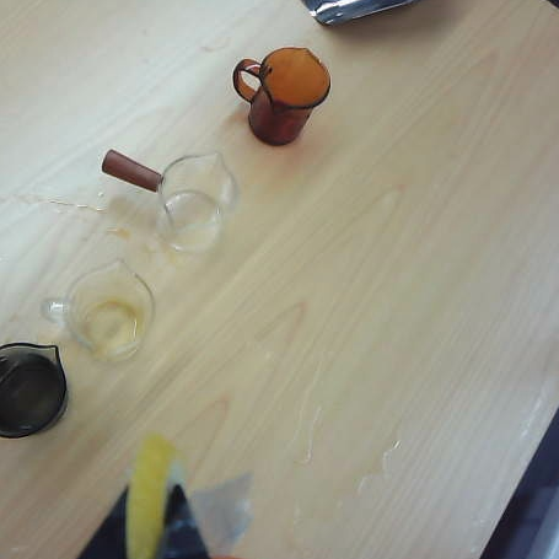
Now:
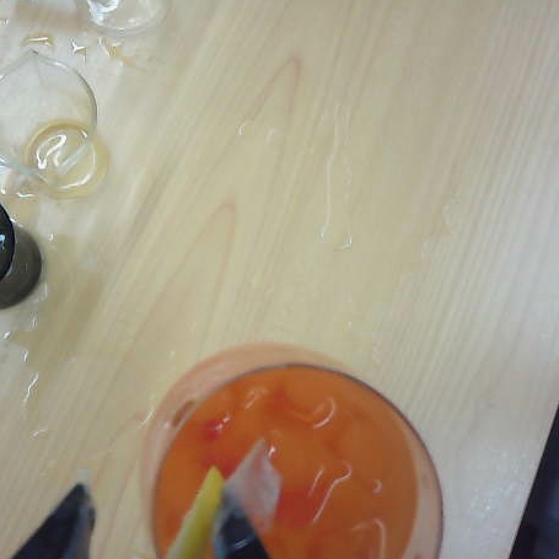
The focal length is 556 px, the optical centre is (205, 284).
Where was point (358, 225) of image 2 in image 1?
[317, 448]
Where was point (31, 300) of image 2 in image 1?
[48, 434]
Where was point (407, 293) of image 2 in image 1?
[341, 515]
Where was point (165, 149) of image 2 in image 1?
[188, 343]
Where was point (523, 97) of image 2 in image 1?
[460, 385]
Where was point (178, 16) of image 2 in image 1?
[226, 247]
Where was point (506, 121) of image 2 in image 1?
[444, 399]
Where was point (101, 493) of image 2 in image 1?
out of view
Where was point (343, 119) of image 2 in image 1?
[325, 361]
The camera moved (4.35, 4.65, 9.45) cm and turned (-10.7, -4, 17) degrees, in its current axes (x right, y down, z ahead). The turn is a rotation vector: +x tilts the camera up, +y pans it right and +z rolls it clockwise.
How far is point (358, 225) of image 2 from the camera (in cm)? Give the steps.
In image 1: (317, 448)
Lens distortion: small
With the camera's turn undone = (317, 448) rotated by (10.7, 4, -17) degrees = (381, 299)
Parallax in y = 299 - 225 = 74 px
Pixels from centre = 299 - 284 = 15 px
Depth = (focal length * move down - pixels from centre * move ahead) / parallax = (556 * 4.65 - 15 * 9.45) / 74 = (2585.4 - 141.75) / 74 = 2443.65 / 74 = 33.0 cm
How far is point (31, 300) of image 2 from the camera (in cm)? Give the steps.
In image 1: (48, 434)
Lens distortion: small
With the camera's turn undone = (48, 434) rotated by (10.7, 4, -17) degrees = (127, 358)
Parallax in x = 127 - 31 = 96 px
Pixels from centre = 127 - 205 = -78 px
Depth = (focal length * move right - pixels from centre * move ahead) / parallax = (556 * 4.35 - (-78) * 9.45) / 96 = (2418.6 - (-737.1)) / 96 = 3155.7 / 96 = 32.9 cm
